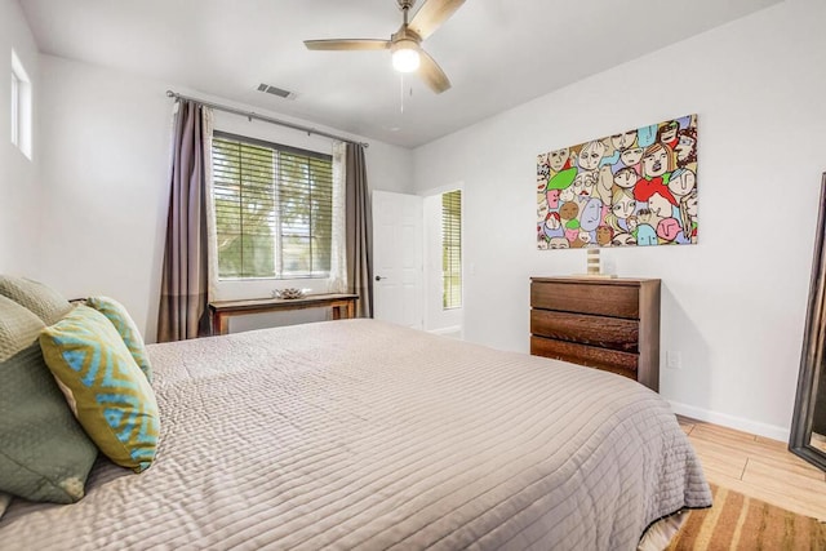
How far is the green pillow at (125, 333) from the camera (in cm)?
122.9
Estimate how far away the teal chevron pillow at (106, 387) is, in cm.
77.8
